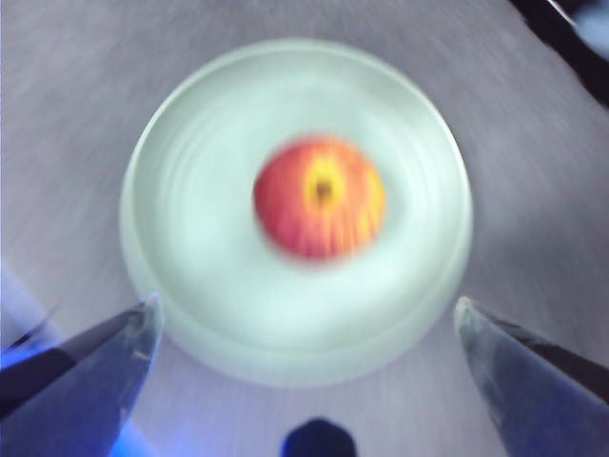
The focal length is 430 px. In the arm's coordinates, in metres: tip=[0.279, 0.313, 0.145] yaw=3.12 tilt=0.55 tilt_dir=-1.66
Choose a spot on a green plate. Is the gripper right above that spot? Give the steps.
Green plate: pixel (269, 318)
Spot straight below the gripper: (300, 305)
Offset right in the picture ~ -0.018 m
Offset up in the picture ~ -0.007 m
Picture right, in the arm's axes = (cos(yaw), sin(yaw)) = (cos(3.12), sin(3.12)) = (-1.000, 0.022)
Picture up, in the arm's axes = (-sin(yaw), cos(yaw)) = (-0.022, -1.000)
Move = offset right * picture right + offset up * picture up = -0.018 * (-1.000, 0.022) + (-0.007) * (-0.022, -1.000) = (0.018, 0.007) m
Goal = tip + move = (0.279, 0.313) + (0.018, 0.007) = (0.297, 0.320) m
Length of the move = sqrt(0.018**2 + 0.007**2) = 0.019 m
Lined up (within 0.02 m)? 0.019 < 0.02, so yes
